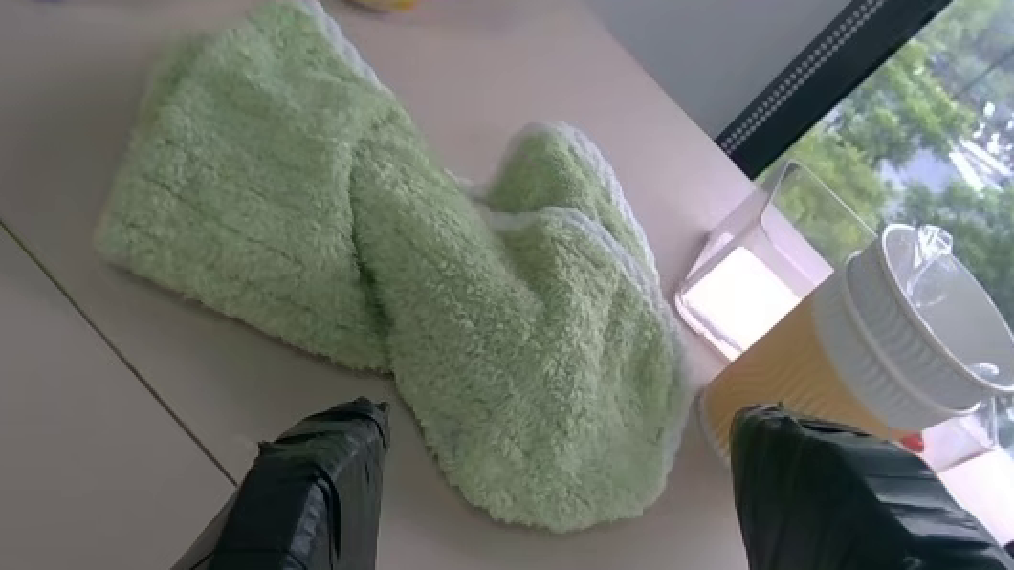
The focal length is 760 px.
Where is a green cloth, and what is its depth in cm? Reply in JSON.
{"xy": [395, 272], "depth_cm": 22.4}
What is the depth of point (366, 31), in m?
0.339
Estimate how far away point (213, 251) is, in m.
0.207
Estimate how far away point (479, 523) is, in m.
0.232
